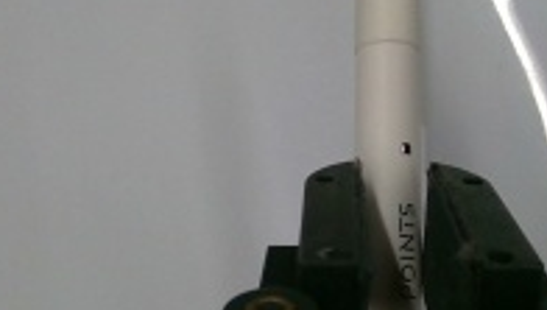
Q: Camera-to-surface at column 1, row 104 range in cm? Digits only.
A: 20
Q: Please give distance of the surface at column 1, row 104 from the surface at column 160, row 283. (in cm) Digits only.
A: 8
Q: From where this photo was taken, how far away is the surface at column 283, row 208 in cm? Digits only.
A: 18
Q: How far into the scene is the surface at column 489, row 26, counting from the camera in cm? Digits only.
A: 20
